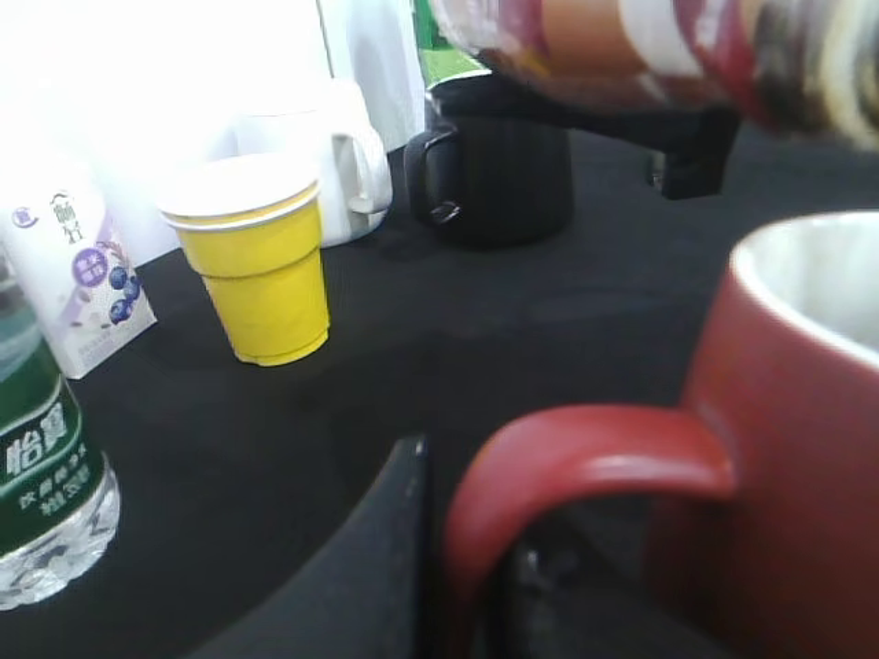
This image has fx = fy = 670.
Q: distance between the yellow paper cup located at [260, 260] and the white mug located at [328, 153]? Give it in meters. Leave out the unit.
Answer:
0.140
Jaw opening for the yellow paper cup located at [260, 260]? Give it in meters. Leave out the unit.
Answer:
0.056
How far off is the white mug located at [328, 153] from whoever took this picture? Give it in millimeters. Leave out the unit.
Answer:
408
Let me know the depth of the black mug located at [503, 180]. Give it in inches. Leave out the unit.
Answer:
15.0
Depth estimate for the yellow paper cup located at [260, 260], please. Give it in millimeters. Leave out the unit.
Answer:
289
